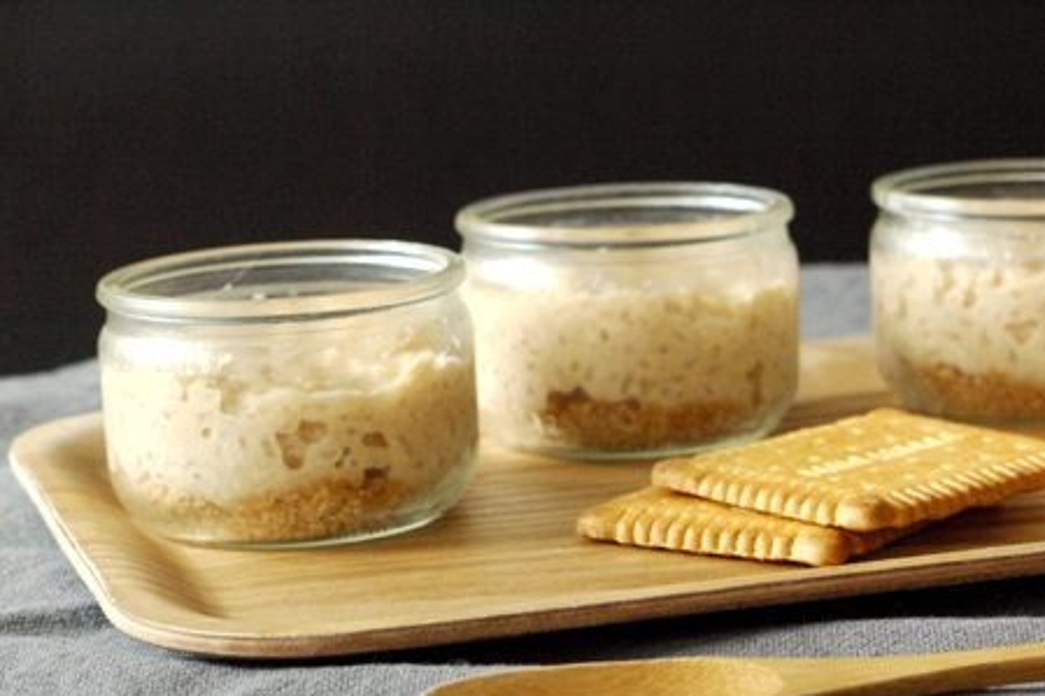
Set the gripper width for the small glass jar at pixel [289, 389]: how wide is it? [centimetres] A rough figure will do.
7 centimetres
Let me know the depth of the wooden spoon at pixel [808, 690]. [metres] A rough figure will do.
0.49 metres
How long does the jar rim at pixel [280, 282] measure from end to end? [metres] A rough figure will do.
0.08 metres
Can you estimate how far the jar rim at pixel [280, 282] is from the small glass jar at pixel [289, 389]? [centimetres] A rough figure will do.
7 centimetres
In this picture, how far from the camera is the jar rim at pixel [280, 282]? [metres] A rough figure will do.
0.64 metres
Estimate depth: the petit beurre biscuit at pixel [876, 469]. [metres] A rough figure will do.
0.58 metres
